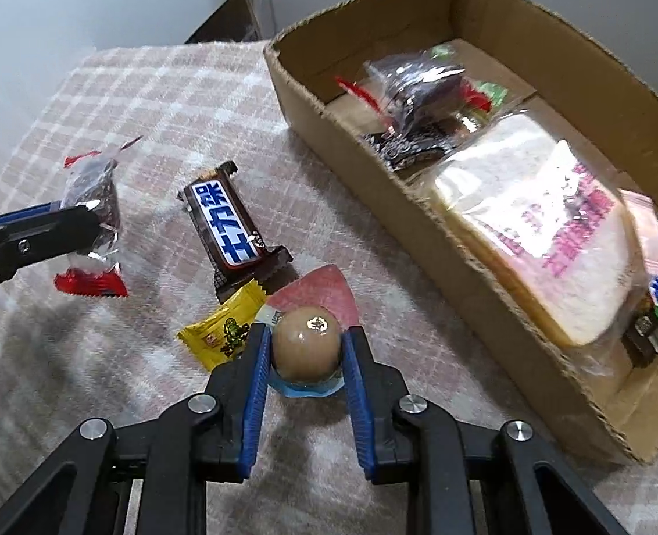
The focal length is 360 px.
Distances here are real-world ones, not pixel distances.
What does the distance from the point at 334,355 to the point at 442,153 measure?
0.396 ft

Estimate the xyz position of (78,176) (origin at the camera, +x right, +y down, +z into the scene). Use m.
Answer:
(-0.121, -0.043, 0.139)

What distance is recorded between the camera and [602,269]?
11.9 centimetres

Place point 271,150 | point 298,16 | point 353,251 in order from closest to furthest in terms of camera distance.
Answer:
point 353,251 < point 271,150 < point 298,16

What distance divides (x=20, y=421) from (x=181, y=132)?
23.5cm

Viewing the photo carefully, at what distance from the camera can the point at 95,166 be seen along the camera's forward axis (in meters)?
0.14

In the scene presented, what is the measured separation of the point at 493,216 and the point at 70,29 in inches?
18.92

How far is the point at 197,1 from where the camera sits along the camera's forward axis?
0.45 meters

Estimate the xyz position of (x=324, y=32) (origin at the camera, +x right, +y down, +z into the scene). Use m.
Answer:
(0.000, -0.130, 0.168)

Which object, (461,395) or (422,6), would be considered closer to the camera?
(461,395)

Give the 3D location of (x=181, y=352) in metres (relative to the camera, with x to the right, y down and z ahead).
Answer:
(-0.075, 0.045, 0.169)

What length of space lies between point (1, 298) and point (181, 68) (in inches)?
9.54

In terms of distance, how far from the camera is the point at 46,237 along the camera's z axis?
0.10 m

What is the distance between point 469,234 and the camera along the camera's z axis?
13.6cm

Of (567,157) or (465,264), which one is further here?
(567,157)

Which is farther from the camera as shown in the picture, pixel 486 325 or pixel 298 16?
pixel 298 16

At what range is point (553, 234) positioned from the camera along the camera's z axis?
0.406 feet

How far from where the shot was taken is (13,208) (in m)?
0.22

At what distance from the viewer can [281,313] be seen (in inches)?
5.02

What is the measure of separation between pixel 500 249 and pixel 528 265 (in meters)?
0.01

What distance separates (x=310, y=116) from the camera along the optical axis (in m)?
0.15

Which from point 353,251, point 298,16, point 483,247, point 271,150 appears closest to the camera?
point 483,247

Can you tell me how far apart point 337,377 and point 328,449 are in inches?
1.93
